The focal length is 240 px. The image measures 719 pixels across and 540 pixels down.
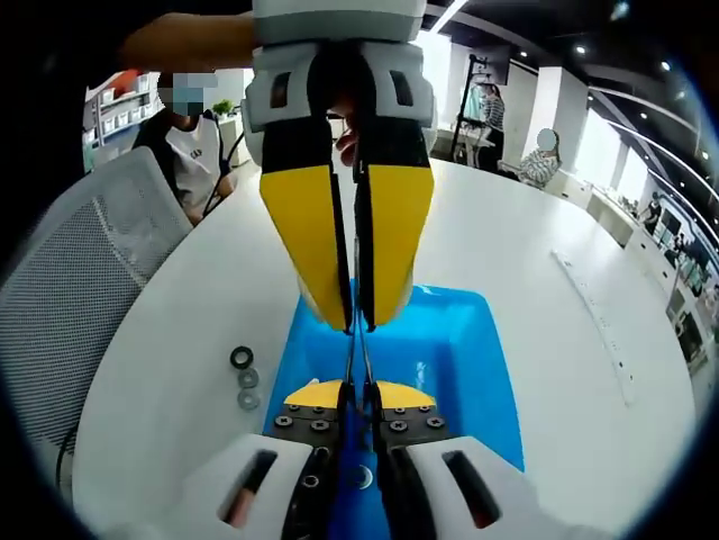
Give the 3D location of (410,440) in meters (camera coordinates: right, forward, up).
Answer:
(0.015, 0.060, -0.052)

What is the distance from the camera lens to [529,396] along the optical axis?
0.463 ft

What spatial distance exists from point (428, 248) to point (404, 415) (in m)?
0.231

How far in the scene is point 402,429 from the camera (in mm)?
65

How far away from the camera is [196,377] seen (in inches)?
5.26

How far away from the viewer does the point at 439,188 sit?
1.477 feet

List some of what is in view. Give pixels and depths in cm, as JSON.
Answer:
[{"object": "container", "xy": [473, 361], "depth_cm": 13.9}, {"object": "washers", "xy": [243, 380], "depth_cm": 14.1}]

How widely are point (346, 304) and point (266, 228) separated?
0.256 meters

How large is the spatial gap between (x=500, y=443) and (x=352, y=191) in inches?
15.33

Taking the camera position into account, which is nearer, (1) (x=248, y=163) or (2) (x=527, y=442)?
(2) (x=527, y=442)

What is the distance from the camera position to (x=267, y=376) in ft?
0.483

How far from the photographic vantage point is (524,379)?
0.504 ft

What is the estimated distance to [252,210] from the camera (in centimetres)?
31.8

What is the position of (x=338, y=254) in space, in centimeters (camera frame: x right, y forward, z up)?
(-0.6, 6.3, 0.5)

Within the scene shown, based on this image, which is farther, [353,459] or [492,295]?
[492,295]

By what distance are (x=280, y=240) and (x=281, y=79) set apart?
0.698 feet

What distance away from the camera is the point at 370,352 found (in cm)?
16.7

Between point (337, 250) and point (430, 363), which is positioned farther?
point (430, 363)
